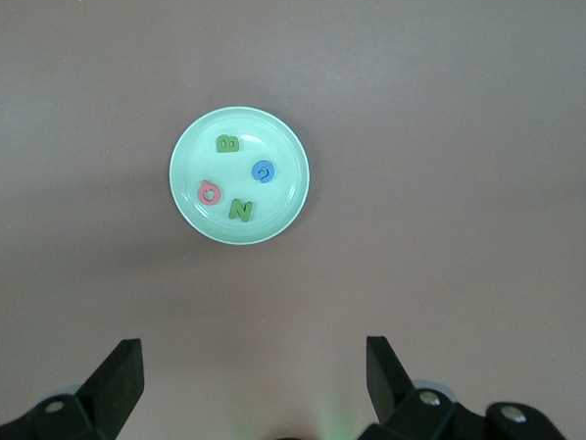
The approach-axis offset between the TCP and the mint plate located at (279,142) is 39.9 cm.
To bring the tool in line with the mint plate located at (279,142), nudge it right.
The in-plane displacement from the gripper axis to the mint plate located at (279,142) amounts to 1.5 cm to the right and 10.6 cm up.
